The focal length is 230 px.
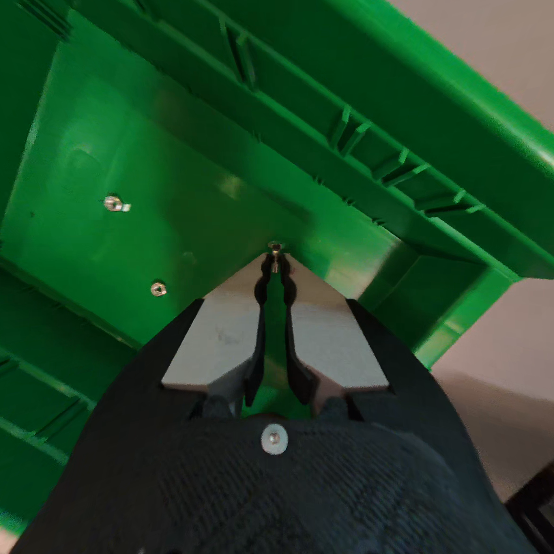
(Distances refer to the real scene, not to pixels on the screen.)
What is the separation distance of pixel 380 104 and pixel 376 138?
0.014 metres

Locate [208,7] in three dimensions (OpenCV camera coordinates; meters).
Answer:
(-0.021, -0.083, 0.071)

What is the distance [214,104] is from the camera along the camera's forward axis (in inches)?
5.44

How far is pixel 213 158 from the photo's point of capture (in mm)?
151

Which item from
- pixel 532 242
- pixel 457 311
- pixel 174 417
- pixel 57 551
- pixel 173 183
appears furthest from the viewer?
pixel 173 183

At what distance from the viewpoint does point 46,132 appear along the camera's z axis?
0.155 meters

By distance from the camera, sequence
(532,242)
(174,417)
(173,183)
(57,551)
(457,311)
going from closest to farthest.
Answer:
(57,551) < (174,417) < (532,242) < (457,311) < (173,183)

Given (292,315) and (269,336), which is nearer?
(292,315)

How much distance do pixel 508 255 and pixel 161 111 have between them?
20.0cm

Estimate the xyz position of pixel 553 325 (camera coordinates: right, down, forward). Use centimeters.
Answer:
(19.2, 3.4, 16.1)

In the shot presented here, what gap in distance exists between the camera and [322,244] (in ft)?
0.520

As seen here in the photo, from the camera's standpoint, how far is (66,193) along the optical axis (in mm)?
163

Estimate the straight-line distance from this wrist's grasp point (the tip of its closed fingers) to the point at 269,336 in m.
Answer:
0.064

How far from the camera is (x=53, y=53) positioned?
14.2cm

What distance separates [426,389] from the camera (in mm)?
63

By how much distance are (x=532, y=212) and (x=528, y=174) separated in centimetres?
1.7

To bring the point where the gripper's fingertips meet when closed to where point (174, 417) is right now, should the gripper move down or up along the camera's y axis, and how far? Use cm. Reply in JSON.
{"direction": "down", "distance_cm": 4.9}

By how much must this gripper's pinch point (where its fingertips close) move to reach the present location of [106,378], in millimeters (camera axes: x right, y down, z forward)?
(-115, 84, 5)

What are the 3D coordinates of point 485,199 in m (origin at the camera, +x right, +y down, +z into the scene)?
(0.066, -0.025, 0.074)

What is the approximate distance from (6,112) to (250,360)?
210 mm

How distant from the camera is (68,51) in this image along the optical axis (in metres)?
0.143

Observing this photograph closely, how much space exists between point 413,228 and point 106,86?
0.204m

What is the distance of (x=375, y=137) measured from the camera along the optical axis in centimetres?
7.8

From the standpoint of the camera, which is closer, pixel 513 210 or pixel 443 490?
pixel 443 490

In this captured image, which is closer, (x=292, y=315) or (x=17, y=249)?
(x=292, y=315)

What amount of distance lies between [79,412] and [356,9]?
207 mm

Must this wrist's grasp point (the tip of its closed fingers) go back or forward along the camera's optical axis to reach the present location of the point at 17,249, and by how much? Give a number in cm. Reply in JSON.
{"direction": "forward", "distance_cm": 2.3}
